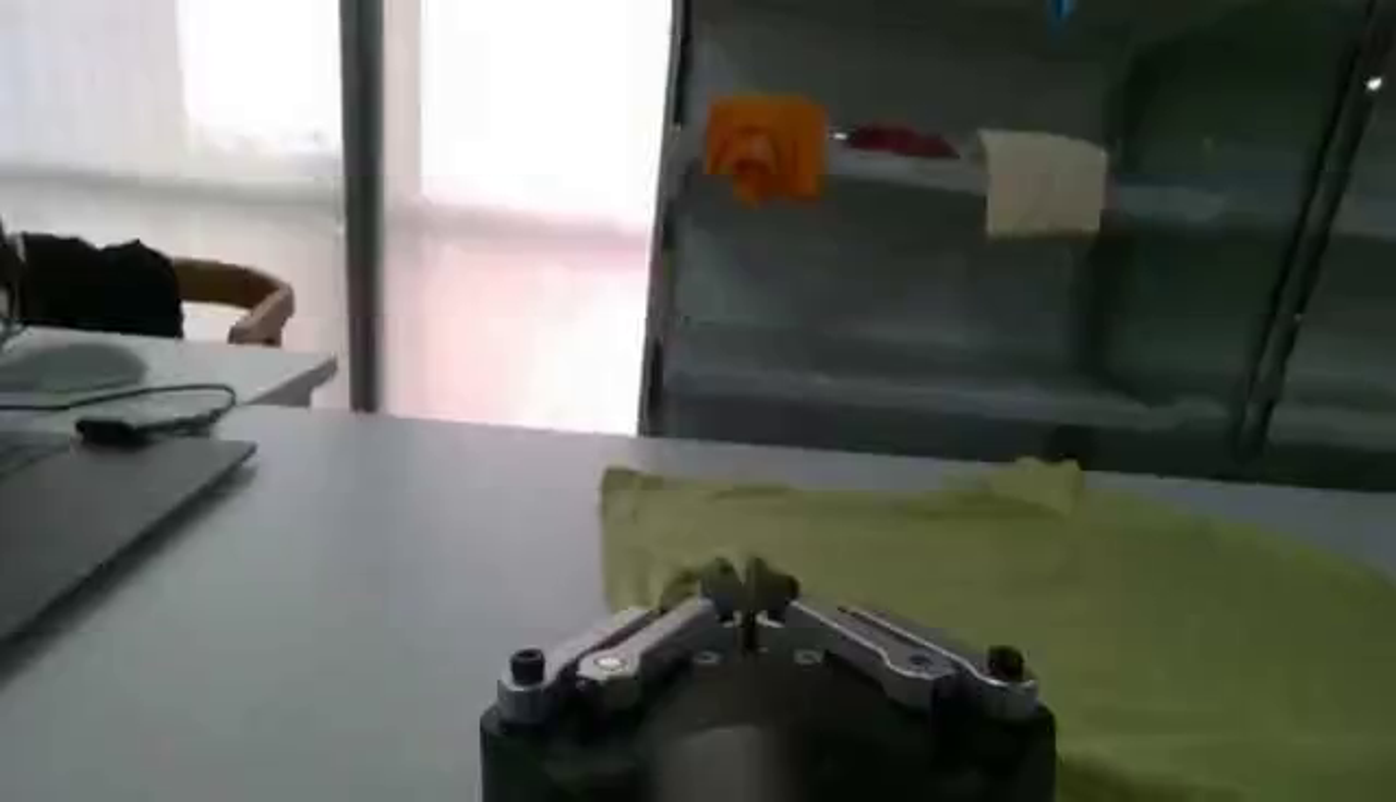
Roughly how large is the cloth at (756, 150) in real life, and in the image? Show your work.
Physical size: about 17.8 cm
Opposite edges: (705, 150), (823, 150)
Size in the image = 823 - 705 = 118 px
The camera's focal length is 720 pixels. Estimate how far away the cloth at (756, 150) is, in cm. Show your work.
Depth = focal length * physical size / size in the image = 720 * 17.8 / 118 = 108.6 cm
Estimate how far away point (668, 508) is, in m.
0.489
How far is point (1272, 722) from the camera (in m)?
0.328
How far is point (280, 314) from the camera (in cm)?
136.0
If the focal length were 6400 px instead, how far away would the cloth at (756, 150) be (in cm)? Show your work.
Depth = focal length * physical size / size in the image = 6400 * 17.8 / 118 = 965.4 cm
